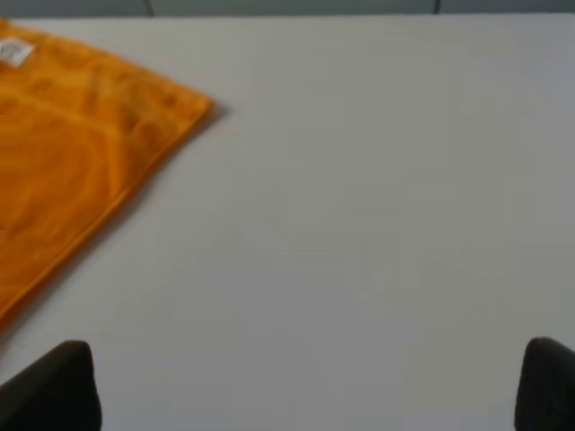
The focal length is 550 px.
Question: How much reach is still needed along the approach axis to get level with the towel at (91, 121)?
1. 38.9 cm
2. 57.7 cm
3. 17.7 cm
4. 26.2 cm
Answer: 1. 38.9 cm

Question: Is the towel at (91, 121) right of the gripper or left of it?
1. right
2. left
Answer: 2. left

